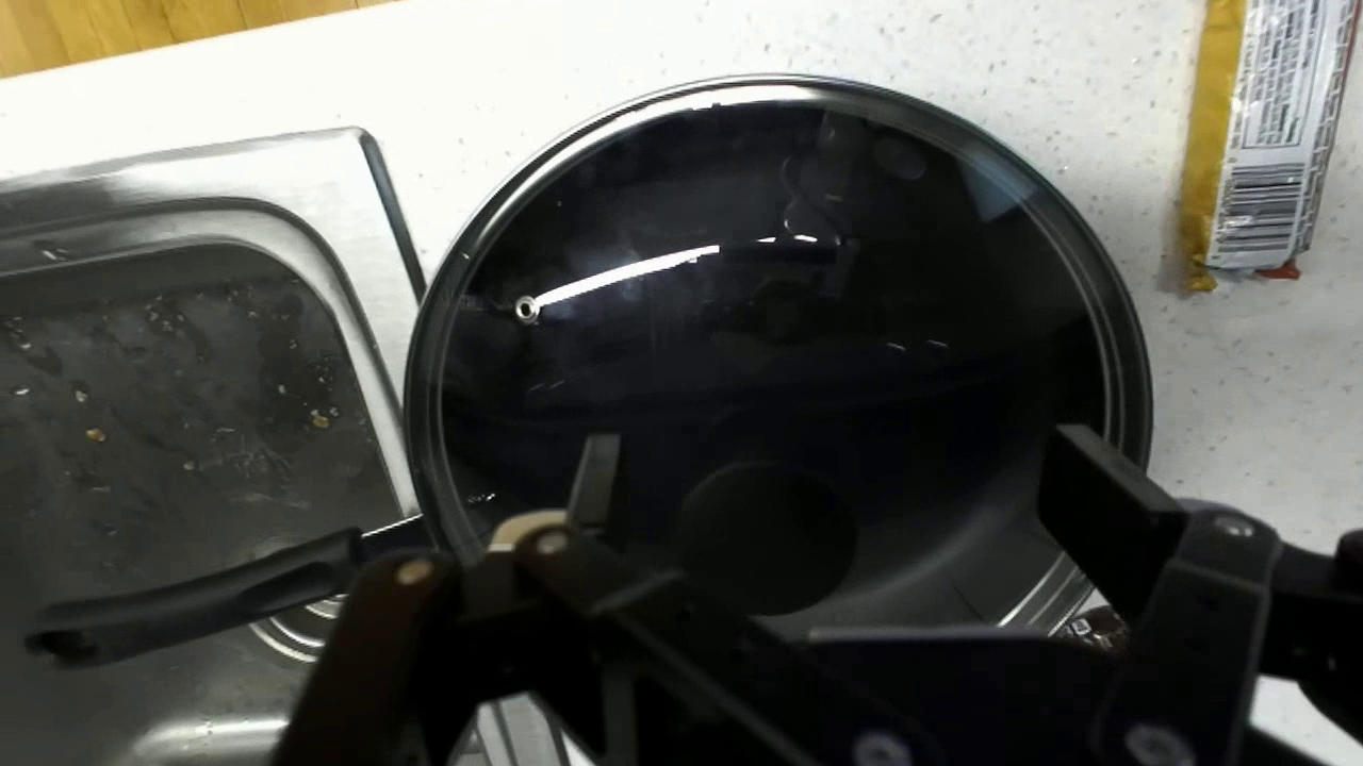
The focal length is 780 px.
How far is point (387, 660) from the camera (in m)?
0.09
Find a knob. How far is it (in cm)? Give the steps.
Pixel: (770, 537)
Opposite edges: (688, 493), (841, 582)
Apparent span = √((841 - 688)² + (582 - 493)²) = 177 px
Physical span ≈ 5.6 cm
Distance from the camera = focal length × physical span / apparent span = 780 × 5.6 / 177 = 24.7 cm
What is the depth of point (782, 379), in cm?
34.8
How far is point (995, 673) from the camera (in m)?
0.09
